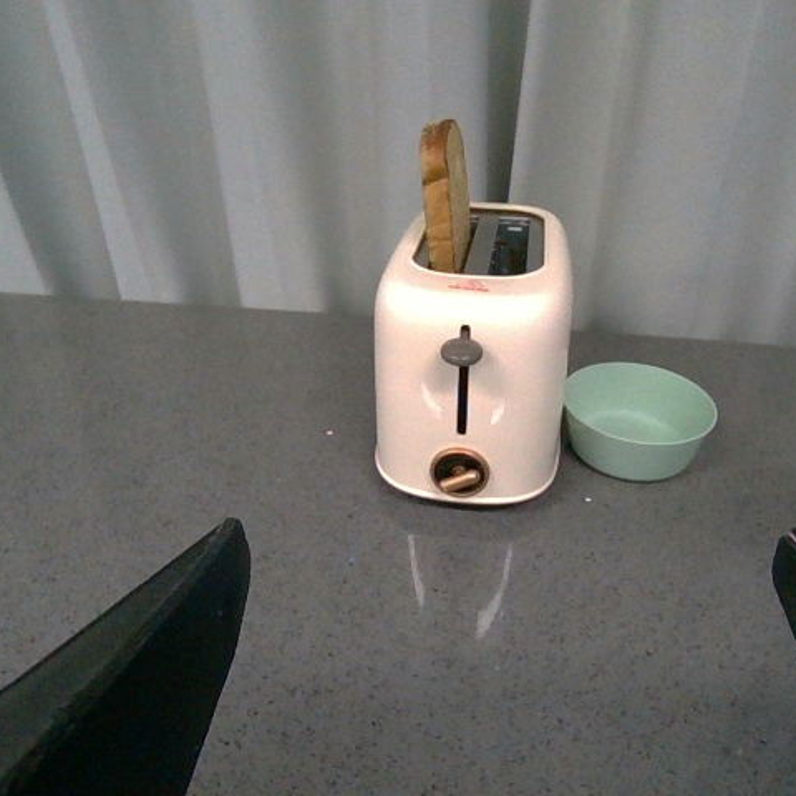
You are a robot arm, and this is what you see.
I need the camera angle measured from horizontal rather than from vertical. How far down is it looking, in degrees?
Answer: 30 degrees
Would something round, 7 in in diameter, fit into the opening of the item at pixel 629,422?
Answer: no
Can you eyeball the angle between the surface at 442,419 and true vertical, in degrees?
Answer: 2 degrees
